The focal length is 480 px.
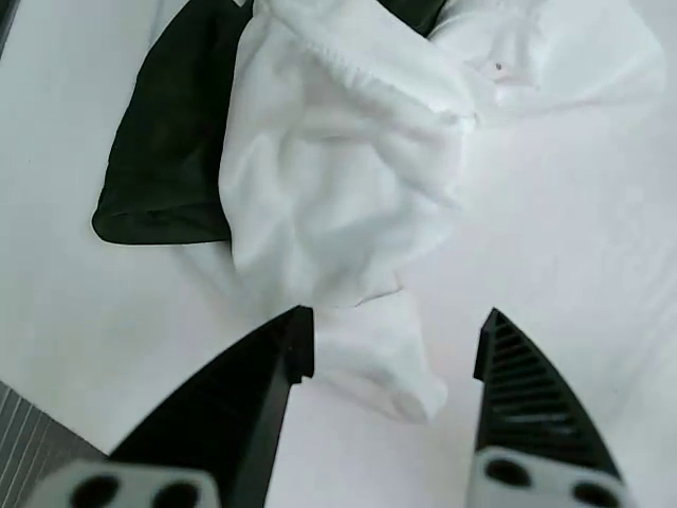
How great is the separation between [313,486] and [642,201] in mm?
220

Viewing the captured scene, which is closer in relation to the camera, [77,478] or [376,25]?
[77,478]

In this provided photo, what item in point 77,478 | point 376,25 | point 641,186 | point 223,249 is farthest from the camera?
point 223,249

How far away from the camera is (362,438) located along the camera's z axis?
257 millimetres

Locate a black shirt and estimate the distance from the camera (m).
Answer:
(169,138), 0.250 m

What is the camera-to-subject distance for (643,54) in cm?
21.4

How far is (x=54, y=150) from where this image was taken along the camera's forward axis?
291 mm

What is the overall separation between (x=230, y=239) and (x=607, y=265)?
18.8cm

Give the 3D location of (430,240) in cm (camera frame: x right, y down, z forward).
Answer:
(4.0, -0.5, 20.8)

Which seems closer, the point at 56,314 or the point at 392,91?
the point at 392,91

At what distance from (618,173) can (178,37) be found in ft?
0.744

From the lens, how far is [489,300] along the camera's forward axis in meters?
0.237

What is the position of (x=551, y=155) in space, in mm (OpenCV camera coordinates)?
(101, -46, 226)

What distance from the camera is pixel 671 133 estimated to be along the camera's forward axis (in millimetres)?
214

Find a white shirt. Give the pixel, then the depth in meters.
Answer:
(339,159), 0.202 meters

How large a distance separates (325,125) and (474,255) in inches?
3.90

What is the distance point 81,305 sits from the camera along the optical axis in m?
0.294

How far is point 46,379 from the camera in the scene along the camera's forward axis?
0.304 m

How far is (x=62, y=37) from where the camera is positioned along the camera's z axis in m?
0.285
